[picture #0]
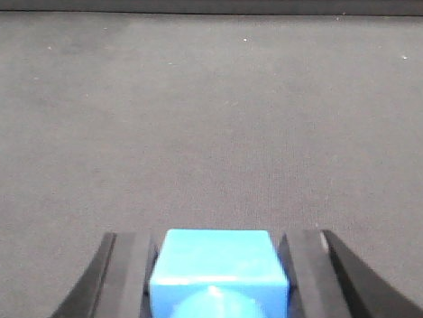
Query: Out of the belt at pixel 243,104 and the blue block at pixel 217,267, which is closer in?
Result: The belt at pixel 243,104 and the blue block at pixel 217,267 differ in depth, and the closer of them is the blue block.
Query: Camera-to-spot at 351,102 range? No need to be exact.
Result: The distance between the camera and the spot at 351,102 comes out to 721 mm.
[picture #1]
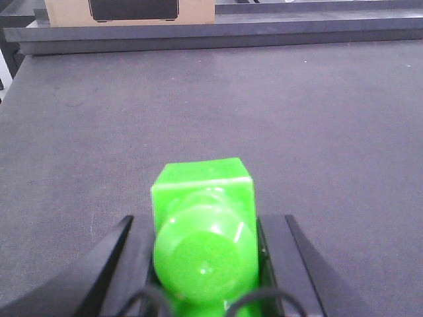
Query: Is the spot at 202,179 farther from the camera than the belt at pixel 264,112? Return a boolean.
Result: False
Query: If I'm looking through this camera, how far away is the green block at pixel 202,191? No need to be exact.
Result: In this image, the depth of the green block at pixel 202,191 is roughly 104 mm.
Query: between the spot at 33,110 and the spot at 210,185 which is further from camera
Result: Between the spot at 210,185 and the spot at 33,110, the one that lies farther from the camera is the spot at 33,110.
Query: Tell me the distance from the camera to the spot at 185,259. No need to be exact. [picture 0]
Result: The distance between the lens and the spot at 185,259 is 105 mm.
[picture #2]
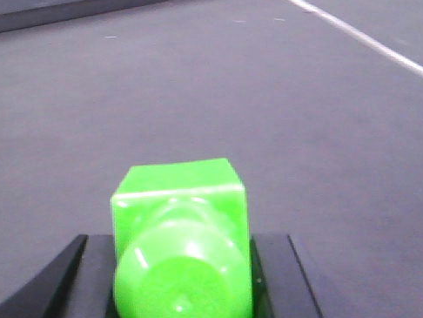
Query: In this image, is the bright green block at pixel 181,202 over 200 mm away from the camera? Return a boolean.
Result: False
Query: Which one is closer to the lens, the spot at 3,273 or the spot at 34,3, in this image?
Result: Of the spot at 3,273 and the spot at 34,3, nearest the camera position is the spot at 3,273.
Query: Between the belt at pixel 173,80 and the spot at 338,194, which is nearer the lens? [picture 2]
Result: Of the spot at 338,194 and the belt at pixel 173,80, the camera is closer to the spot at 338,194.
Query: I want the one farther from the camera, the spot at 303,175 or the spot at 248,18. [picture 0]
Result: As for the spot at 303,175 and the spot at 248,18, the farther away is the spot at 248,18.
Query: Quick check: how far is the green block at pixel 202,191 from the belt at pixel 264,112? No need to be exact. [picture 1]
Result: The green block at pixel 202,191 and the belt at pixel 264,112 sit about 692 mm from each other.
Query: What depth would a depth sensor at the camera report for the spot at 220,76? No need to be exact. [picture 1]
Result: The picture puts the spot at 220,76 at a depth of 896 mm.
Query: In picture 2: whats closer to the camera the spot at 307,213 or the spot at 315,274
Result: Of the spot at 307,213 and the spot at 315,274, nearest the camera position is the spot at 315,274.
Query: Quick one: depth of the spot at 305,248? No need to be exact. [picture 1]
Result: The z-distance from the camera to the spot at 305,248 is 96 mm.
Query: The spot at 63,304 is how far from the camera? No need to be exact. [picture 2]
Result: Relative to the camera, the spot at 63,304 sits at a depth of 91 mm.
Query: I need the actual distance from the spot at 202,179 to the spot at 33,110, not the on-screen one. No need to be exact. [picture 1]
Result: The distance separating the spot at 202,179 and the spot at 33,110 is roughly 760 mm.
